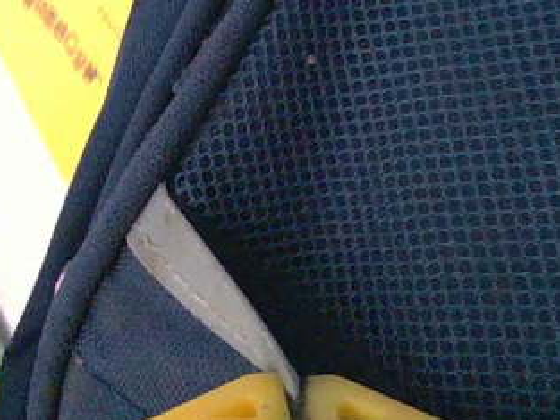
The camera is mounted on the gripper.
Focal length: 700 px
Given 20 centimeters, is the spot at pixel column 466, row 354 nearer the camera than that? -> yes
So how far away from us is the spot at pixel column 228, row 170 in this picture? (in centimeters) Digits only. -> 11.4
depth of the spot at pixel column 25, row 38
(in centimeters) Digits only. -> 32.0
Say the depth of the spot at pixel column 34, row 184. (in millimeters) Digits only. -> 353
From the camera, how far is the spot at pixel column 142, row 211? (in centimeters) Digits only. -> 11.3
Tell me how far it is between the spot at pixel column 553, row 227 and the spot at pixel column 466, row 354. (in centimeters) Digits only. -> 2.2
